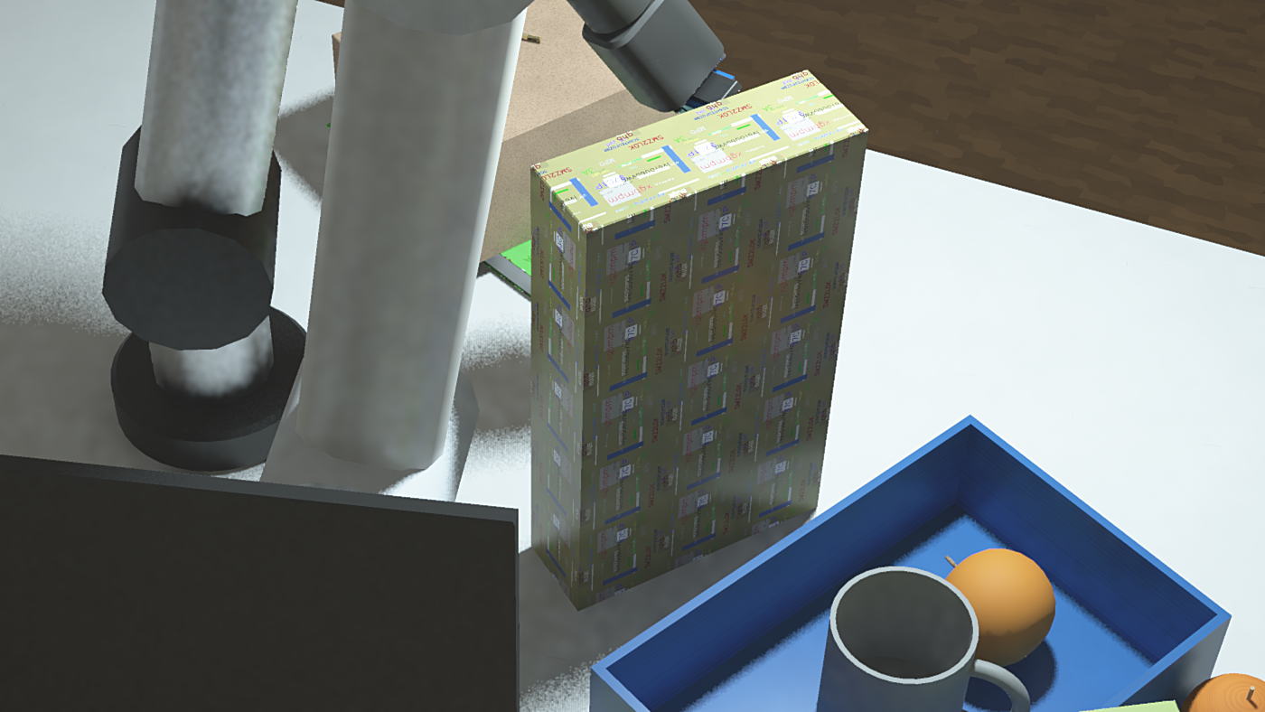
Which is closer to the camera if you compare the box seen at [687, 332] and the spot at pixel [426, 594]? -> The spot at pixel [426, 594].
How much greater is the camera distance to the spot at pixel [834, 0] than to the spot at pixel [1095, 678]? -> 1.55 meters.
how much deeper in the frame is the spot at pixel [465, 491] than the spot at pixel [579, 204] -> The gap is 0.26 meters.
